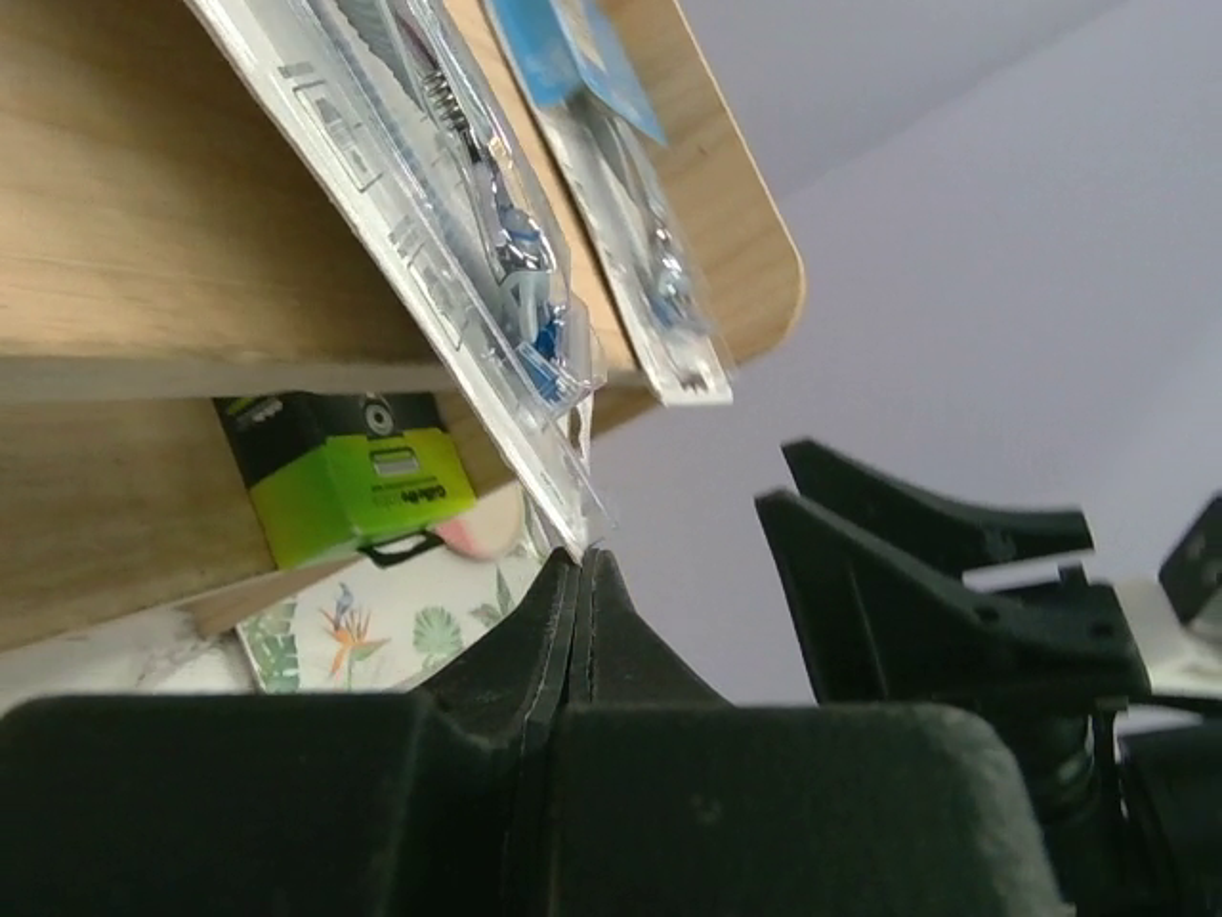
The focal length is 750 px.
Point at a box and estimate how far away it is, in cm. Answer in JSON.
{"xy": [346, 472], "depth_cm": 34.8}
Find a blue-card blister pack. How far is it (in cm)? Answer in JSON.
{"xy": [566, 56], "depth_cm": 27.0}
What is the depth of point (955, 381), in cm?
74.0
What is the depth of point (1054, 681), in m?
0.23
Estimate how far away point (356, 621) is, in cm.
65.1
